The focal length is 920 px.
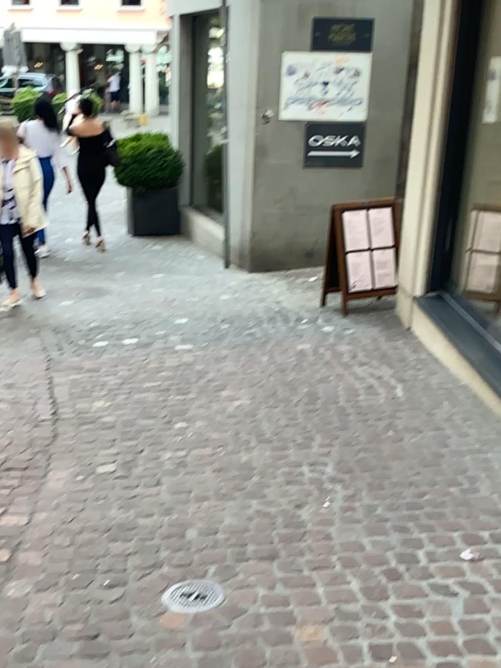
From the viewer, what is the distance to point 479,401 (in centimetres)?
496

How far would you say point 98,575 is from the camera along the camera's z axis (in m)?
3.11

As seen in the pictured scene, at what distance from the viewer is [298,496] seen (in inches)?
148

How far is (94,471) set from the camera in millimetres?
4040

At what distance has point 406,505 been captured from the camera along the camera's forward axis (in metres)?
3.67

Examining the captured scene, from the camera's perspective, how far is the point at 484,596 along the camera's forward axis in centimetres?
297

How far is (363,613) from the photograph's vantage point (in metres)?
2.85

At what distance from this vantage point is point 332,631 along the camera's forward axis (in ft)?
9.02

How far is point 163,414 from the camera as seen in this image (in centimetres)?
481
